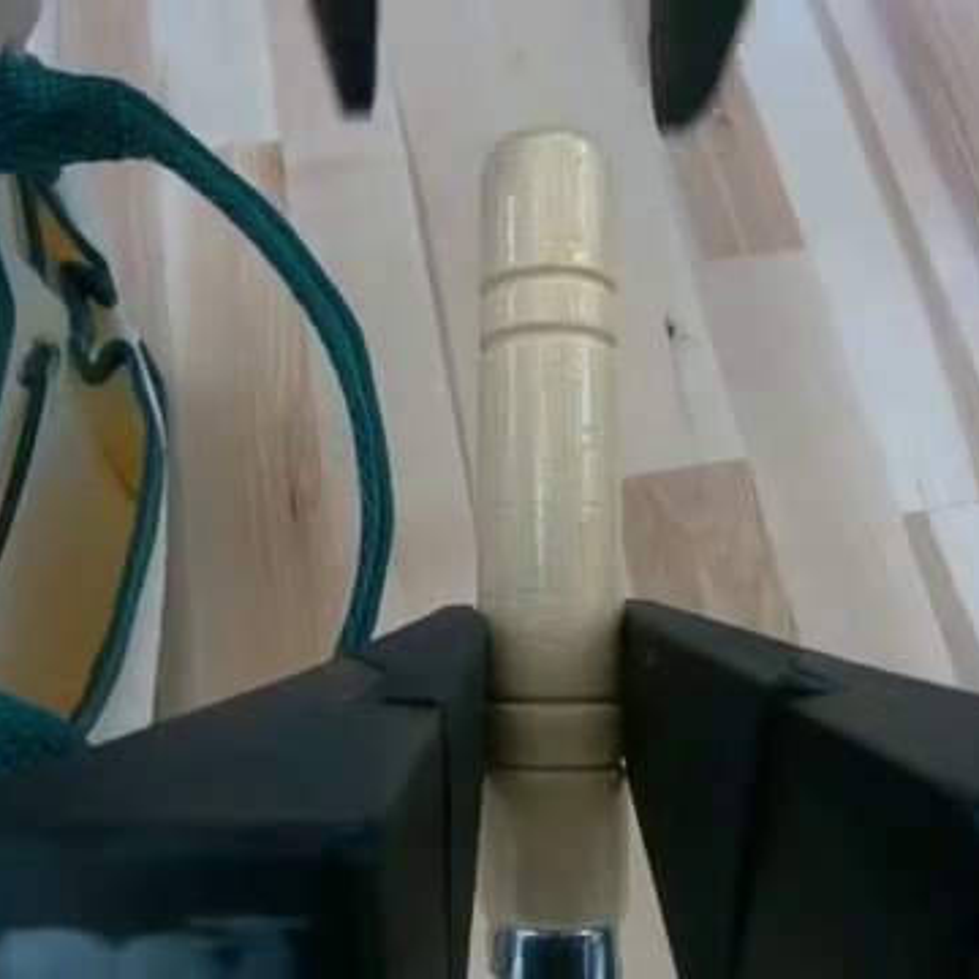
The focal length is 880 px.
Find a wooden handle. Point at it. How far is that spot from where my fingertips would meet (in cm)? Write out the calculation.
Where the fingertips would meet: pixel (539, 652), depth ≈ 11.0 cm
Wooden handle: pixel (545, 479), depth ≈ 10.0 cm
Ahead = object depth - fingertip depth = 10.0 - 11.0 = -1.0 cm
Right of the fingertips ≈ 0.0 cm
Down from the fingertips ≈ -2.1 cm
Distance = sqrt(ahead^2 + right^2 + down^2) = sqrt((-1.0)^2 + 0.0^2 + (-2.1)^2) = 2.3 cm
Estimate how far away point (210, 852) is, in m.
0.034
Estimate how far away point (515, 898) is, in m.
0.092
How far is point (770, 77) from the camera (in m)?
0.336
